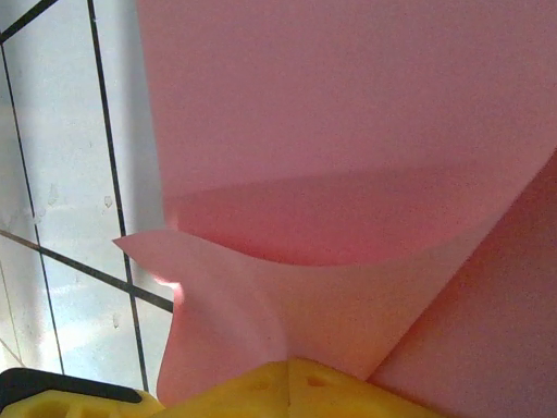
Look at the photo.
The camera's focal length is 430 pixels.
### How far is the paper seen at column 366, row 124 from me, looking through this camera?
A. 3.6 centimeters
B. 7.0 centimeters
B

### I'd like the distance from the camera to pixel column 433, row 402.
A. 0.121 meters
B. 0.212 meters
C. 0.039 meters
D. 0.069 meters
D

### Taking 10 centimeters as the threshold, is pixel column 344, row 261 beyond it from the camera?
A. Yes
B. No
B

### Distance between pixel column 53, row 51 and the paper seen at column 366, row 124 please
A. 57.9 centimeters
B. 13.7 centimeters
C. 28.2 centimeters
B

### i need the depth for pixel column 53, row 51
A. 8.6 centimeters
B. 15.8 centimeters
B

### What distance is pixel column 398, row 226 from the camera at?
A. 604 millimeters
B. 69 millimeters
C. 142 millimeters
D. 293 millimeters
B

